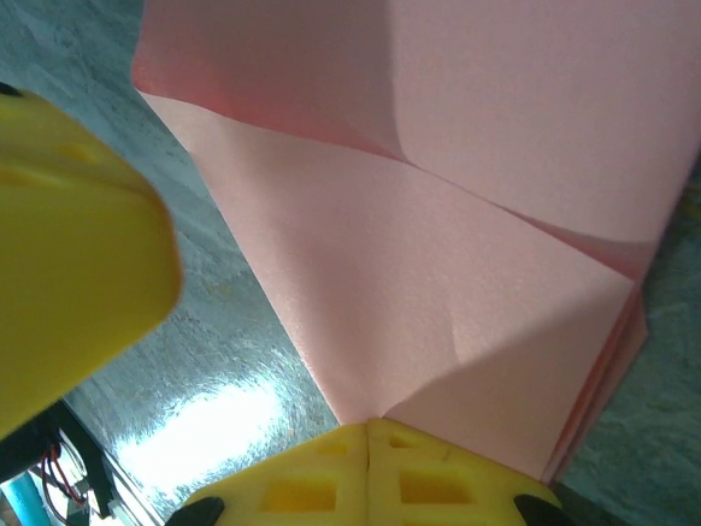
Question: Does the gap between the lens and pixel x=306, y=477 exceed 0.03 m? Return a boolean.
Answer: True

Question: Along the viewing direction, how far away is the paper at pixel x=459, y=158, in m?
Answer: Somewhere near 0.061 m.

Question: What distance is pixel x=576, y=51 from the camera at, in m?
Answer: About 0.048 m.

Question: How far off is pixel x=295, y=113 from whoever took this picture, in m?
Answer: 0.079 m, roughly.

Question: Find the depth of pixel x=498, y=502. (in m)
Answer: It's roughly 0.061 m from the lens.

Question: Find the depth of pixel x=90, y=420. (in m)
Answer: 0.290 m.

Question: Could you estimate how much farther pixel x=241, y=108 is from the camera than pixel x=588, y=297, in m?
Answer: 0.033 m more distance.

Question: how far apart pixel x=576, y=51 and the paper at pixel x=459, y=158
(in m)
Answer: 0.018 m or so.

